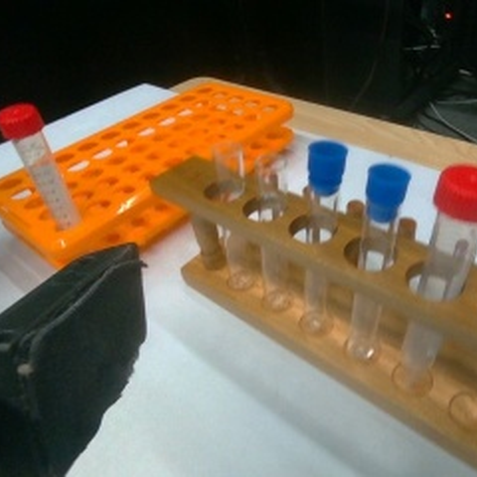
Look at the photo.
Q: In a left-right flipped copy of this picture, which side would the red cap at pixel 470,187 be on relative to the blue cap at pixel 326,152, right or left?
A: Left.
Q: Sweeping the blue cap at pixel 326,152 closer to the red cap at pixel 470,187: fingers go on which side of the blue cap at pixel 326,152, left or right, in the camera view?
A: Left.
